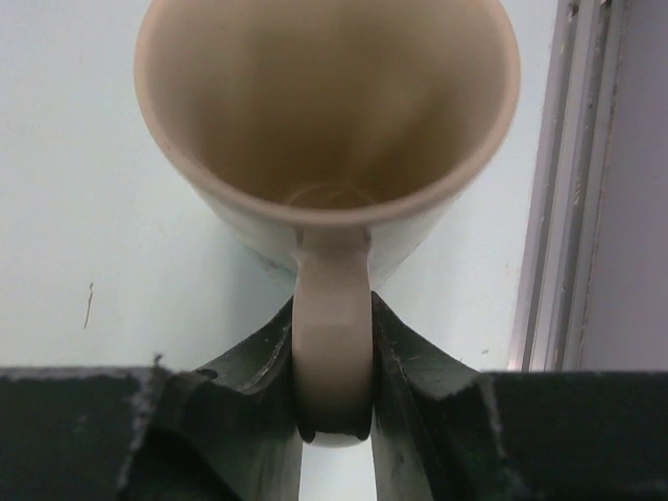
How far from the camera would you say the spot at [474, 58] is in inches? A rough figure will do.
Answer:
4 inches
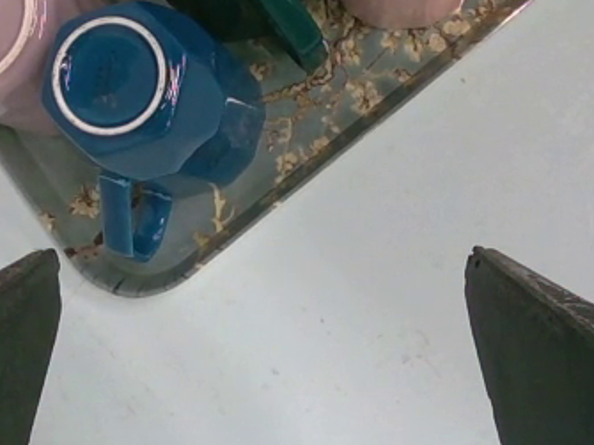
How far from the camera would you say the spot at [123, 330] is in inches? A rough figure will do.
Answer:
15 inches
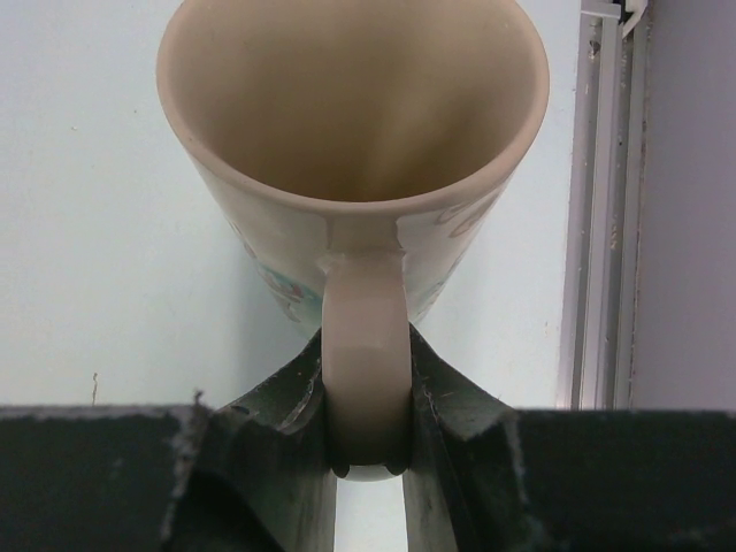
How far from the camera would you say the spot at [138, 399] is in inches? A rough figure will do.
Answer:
9 inches
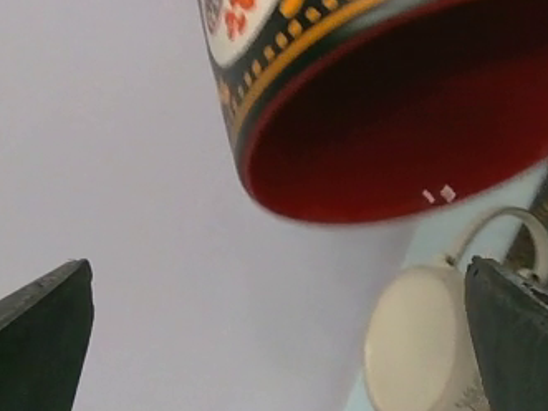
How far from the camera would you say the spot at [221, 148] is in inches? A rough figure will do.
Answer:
21 inches
